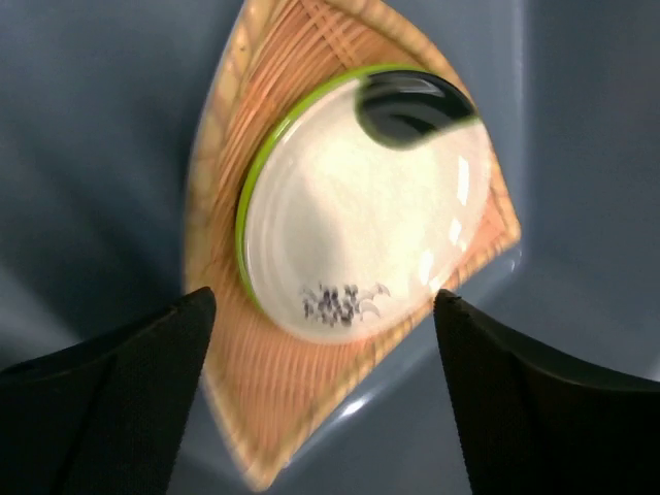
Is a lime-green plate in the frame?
yes
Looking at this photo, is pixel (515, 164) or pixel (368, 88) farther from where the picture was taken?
pixel (515, 164)
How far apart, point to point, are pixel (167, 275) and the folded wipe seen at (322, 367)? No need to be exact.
I can't find the folded wipe in this picture.
